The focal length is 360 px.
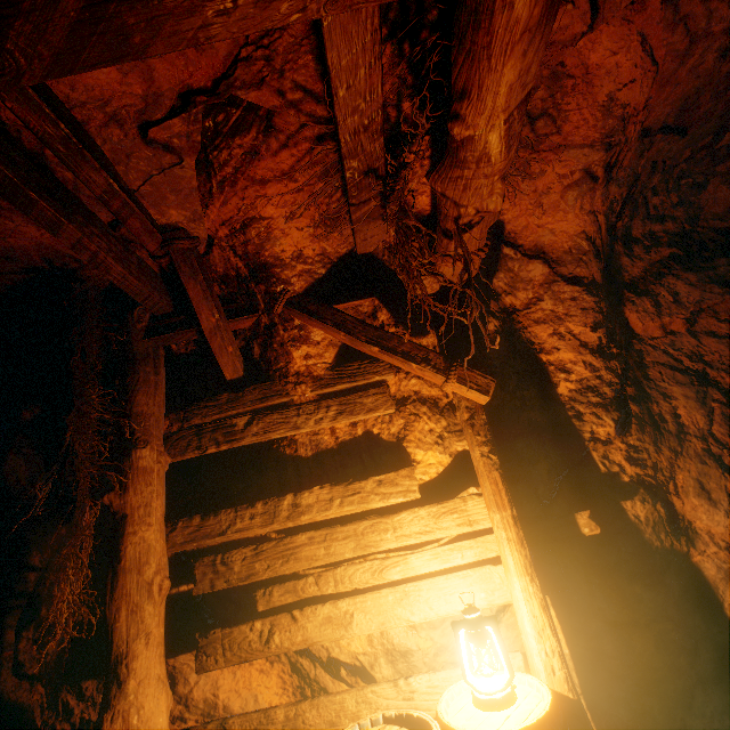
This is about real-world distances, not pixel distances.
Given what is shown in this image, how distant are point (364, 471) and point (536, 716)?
1.79 metres

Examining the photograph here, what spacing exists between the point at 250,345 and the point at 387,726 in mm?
2836

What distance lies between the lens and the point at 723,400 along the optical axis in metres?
3.21

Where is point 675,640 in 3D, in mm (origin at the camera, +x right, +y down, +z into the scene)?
(2405, 2131, 2824)

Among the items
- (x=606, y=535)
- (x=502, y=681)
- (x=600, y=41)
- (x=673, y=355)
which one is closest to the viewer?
(x=502, y=681)

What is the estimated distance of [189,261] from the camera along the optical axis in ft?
9.18

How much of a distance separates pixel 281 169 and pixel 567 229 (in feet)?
7.69

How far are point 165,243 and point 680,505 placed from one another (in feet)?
15.2

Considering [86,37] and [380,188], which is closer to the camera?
[86,37]

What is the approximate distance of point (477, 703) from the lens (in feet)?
6.31

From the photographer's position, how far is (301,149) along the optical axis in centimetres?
246

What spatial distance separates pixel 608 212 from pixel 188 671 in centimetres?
524

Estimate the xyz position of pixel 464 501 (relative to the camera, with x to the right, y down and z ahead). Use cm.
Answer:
(76, 104, 279)

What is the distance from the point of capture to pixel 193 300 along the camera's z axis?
294 centimetres

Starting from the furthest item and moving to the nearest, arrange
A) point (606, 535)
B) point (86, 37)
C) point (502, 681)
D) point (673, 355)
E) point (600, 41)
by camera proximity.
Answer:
point (673, 355)
point (606, 535)
point (600, 41)
point (502, 681)
point (86, 37)

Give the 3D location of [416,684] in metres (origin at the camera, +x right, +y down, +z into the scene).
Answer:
(0.34, 2.12, 2.41)

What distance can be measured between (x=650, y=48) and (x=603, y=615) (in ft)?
13.1

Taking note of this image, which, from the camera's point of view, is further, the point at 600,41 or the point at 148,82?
the point at 600,41

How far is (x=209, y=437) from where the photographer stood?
3113 millimetres

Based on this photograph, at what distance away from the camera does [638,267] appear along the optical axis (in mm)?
3525

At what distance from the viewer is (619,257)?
352 centimetres

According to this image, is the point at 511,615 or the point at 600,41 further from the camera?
the point at 511,615

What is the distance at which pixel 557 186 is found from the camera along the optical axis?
2.93 m
